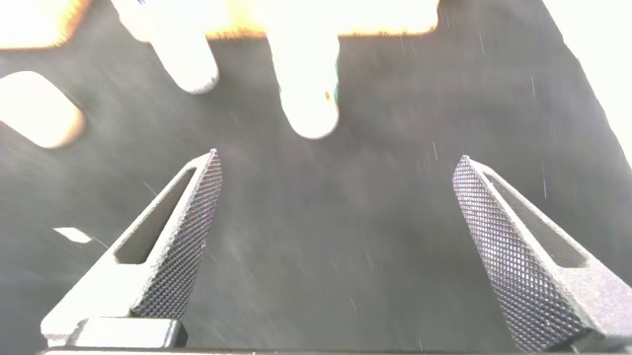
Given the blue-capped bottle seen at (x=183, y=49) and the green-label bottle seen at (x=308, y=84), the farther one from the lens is the blue-capped bottle.
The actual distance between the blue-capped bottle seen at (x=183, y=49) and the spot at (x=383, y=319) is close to 30.5 centimetres.
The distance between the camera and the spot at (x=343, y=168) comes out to 29.9 centimetres.
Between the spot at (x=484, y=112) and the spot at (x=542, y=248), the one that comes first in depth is the spot at (x=542, y=248).
